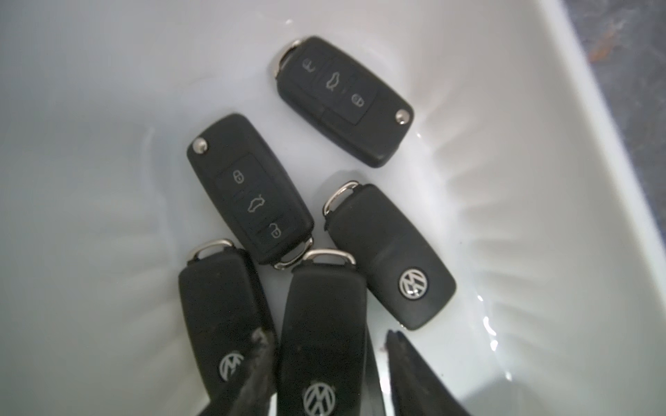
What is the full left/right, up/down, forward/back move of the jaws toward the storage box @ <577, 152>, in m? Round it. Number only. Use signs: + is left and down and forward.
[-0.07, -0.07, +0.00]
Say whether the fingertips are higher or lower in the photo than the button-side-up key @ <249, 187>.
lower
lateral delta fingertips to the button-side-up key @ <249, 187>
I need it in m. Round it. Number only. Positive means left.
+0.04
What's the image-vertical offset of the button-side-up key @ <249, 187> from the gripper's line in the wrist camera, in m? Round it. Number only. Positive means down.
-0.05
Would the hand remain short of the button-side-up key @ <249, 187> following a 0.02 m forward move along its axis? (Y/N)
Y
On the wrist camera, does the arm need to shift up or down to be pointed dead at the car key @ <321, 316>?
up
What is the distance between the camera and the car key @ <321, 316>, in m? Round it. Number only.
0.09
